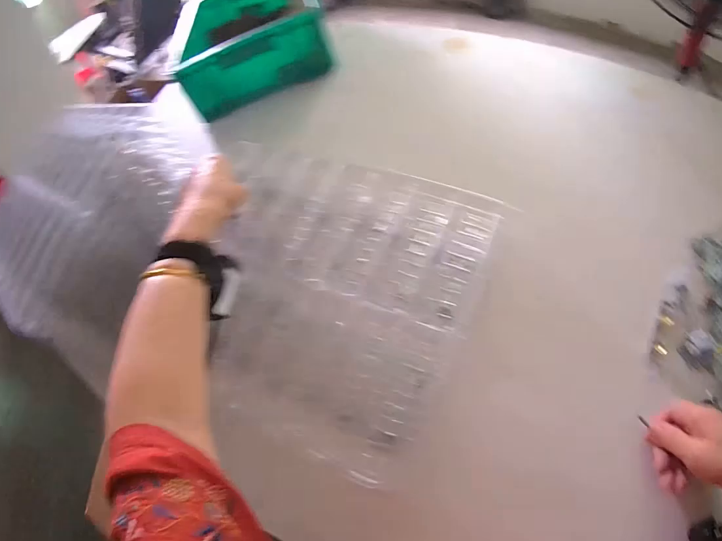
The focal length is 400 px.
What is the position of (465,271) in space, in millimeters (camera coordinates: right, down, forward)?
(116, 1, 439)

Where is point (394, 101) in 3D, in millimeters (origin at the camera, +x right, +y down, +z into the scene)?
(54, -299, 668)

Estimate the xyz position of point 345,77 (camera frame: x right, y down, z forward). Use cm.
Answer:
(-3.6, -35.6, 68.8)

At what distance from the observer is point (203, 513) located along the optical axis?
0.715 ft

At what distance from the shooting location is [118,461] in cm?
22.4

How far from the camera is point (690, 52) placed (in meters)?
0.65

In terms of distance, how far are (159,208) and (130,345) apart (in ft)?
0.96

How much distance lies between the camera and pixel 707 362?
323 millimetres

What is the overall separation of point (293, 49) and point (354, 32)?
0.17 m

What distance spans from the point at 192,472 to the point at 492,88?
0.70 metres

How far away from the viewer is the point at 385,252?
470 mm

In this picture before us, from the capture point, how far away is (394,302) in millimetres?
443

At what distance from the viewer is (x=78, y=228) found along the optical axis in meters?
0.43

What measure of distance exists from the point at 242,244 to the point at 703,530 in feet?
2.19

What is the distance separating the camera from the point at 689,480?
26.8 cm

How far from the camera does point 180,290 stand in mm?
331
